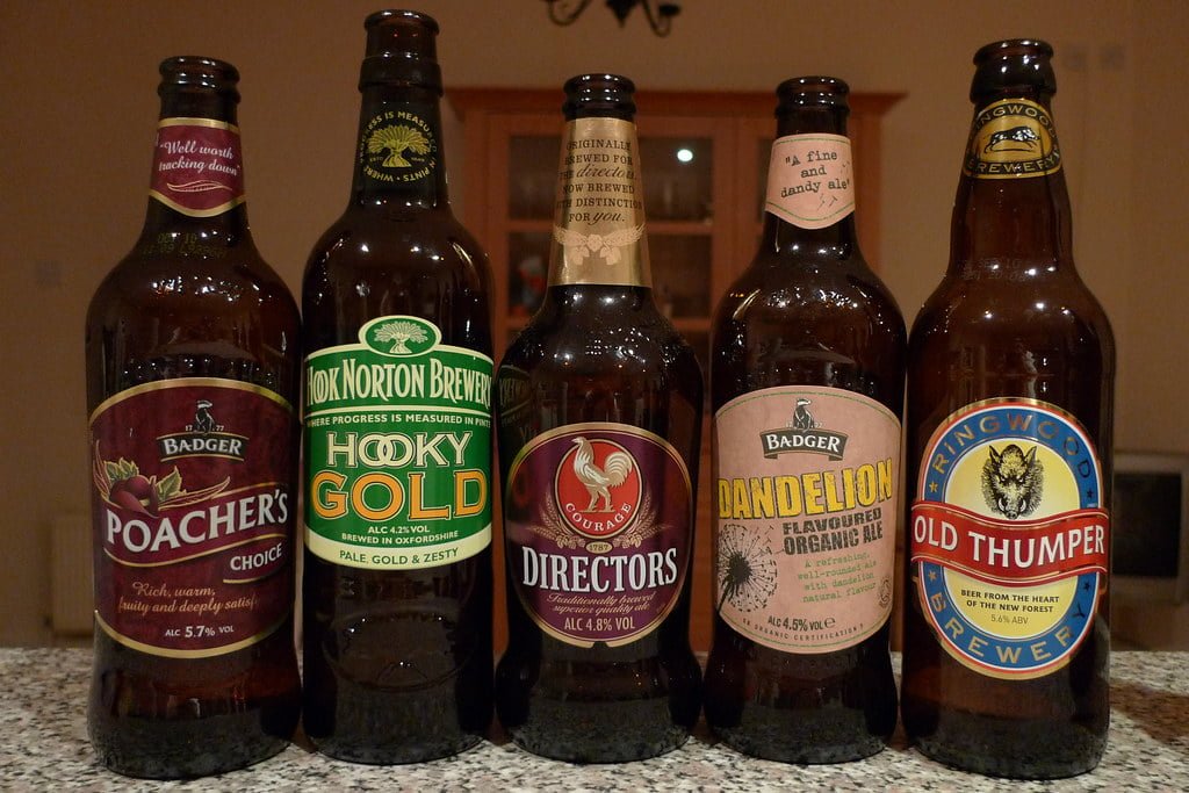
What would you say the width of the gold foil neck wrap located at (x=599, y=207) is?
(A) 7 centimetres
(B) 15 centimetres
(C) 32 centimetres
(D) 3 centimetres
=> D
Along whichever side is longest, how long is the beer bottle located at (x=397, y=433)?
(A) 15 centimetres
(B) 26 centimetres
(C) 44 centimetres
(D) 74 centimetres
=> B
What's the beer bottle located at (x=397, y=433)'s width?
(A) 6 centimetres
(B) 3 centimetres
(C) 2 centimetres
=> A
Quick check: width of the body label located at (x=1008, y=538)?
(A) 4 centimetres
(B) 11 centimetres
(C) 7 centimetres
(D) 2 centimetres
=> C
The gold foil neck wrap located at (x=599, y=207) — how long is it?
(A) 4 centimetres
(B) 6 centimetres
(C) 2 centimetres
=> B
